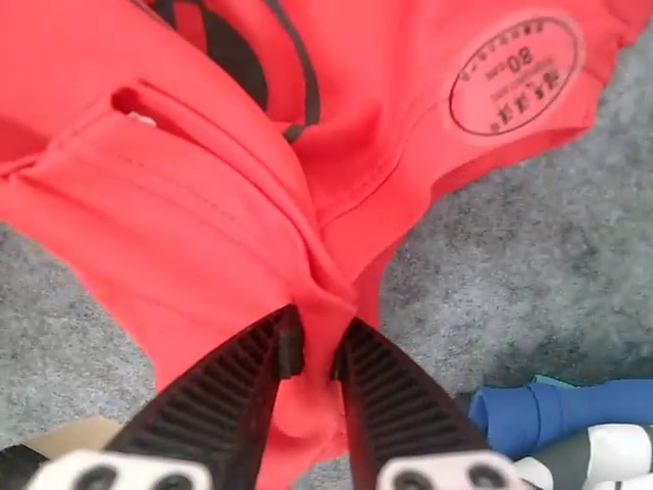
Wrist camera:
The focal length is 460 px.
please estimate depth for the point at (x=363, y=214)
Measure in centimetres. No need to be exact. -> approximately 14 cm
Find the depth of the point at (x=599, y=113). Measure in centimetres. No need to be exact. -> approximately 14 cm
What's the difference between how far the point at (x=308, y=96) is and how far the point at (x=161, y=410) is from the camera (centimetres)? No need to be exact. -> approximately 5 cm
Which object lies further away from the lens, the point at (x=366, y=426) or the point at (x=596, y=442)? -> the point at (x=596, y=442)
